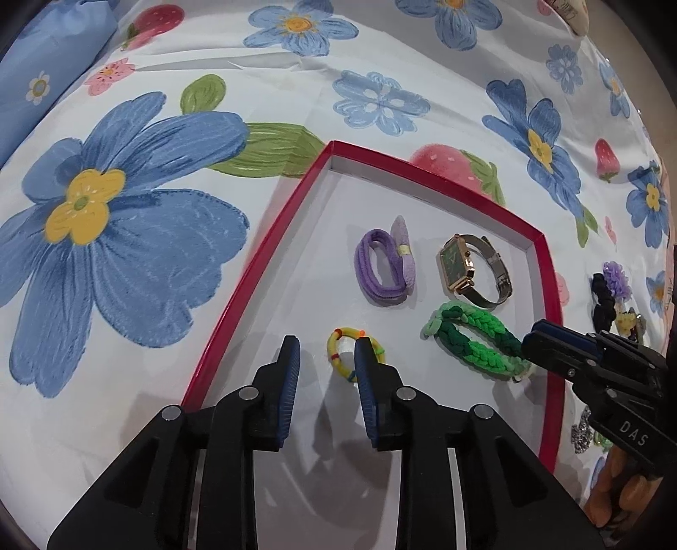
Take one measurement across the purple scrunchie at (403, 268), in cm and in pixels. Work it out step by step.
True size ~ 3.6 cm
Opposite edges: (355, 268), (412, 256)
Apparent size = sqrt((412 - 355)**2 + (268 - 256)**2) = 58 px
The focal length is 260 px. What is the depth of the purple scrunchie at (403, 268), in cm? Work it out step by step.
Depth = focal length * true size / apparent size = 260 * 3.6 / 58 = 16.1 cm
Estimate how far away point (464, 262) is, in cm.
15.3
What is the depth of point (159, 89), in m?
0.185
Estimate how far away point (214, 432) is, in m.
0.059
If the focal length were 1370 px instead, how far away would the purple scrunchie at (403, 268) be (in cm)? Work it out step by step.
Depth = focal length * true size / apparent size = 1370 * 3.6 / 58 = 85.0 cm
